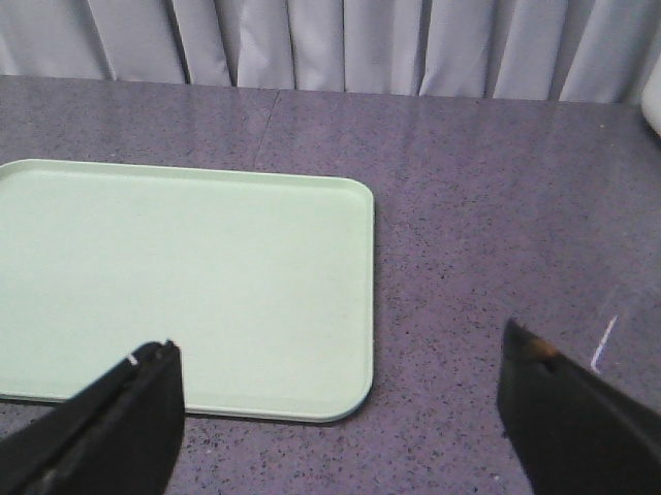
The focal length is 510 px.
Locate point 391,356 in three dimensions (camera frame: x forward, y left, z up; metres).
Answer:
(0.358, -0.045, -0.085)

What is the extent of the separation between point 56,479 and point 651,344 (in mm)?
407

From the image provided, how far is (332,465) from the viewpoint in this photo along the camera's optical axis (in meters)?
0.30

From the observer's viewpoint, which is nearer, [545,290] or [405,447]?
[405,447]

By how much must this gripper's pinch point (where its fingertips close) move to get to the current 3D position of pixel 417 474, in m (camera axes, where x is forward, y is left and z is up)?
(0.178, -0.049, -0.106)

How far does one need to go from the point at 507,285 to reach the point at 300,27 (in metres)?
0.44

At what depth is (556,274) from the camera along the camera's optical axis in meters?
0.42

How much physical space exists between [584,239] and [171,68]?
0.56 m

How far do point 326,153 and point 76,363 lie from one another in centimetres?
33.8

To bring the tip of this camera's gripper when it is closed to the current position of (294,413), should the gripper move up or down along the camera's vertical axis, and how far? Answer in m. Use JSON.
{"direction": "down", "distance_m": 0.076}

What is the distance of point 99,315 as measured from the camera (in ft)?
1.24

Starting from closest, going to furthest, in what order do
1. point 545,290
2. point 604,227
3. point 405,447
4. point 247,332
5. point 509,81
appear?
point 405,447
point 247,332
point 545,290
point 604,227
point 509,81

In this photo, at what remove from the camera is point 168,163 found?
21.67 inches

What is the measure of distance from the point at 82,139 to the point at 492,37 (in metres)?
0.52

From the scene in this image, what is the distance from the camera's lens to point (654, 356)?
0.36 metres

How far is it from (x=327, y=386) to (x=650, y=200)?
391 millimetres

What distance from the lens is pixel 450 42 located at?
26.02 inches

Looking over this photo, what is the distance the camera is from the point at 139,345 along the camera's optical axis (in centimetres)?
35.6

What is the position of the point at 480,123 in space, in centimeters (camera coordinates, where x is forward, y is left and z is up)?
(63.8, -19.2, 14.0)

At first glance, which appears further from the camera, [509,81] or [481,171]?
[509,81]

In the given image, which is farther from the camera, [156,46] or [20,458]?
[156,46]

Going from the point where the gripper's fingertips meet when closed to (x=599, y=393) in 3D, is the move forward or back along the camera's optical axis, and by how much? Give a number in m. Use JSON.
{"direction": "back", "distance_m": 0.032}

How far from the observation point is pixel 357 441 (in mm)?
308

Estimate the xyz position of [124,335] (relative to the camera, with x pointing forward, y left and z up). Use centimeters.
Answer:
(36.3, 14.4, -7.1)

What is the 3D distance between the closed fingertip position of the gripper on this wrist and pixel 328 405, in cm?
22.1

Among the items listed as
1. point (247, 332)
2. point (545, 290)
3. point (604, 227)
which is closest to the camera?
point (247, 332)

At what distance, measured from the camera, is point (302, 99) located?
26.99 inches
